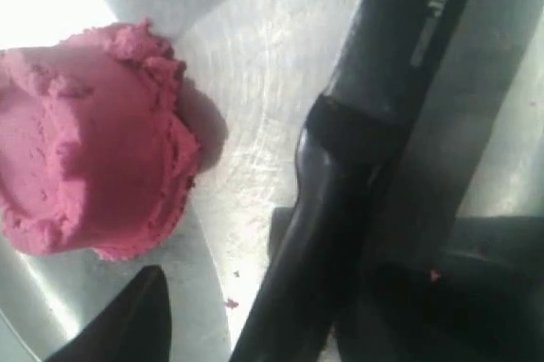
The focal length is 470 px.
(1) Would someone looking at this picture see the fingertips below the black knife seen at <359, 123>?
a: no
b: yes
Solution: b
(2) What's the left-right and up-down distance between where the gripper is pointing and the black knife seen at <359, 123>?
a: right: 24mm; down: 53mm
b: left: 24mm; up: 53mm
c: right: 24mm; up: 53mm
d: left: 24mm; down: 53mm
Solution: c
